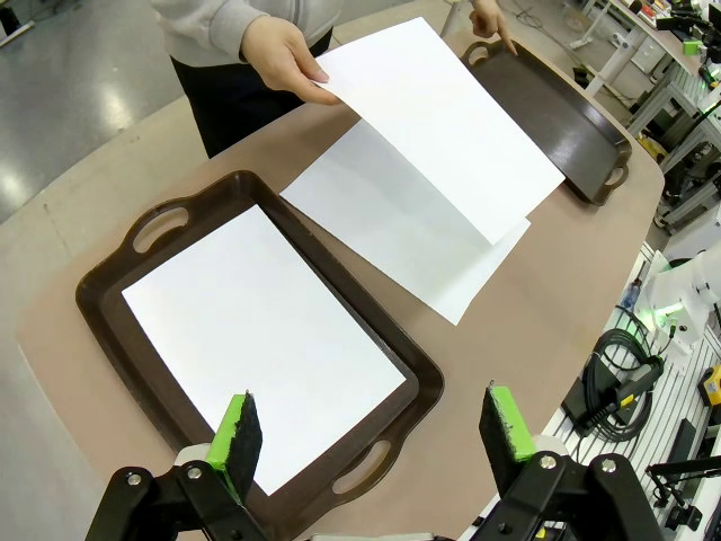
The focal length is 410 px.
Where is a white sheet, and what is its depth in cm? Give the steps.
Position in the image: (362, 191)
Edges: (327, 151), (492, 273)
Span in the image = √((492 − 327)² + (273 − 151)²) = 205 px
Actual span ≈ 30.0 cm
Depth = focal length × actual span / span in the image = 410 × 30.0 / 205 = 60.0 cm
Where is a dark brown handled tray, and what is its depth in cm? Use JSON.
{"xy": [286, 512], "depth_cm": 39.2}
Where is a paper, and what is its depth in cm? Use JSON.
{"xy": [237, 315], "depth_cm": 46.5}
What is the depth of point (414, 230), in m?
0.564
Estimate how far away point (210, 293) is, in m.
0.468
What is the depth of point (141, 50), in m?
1.772
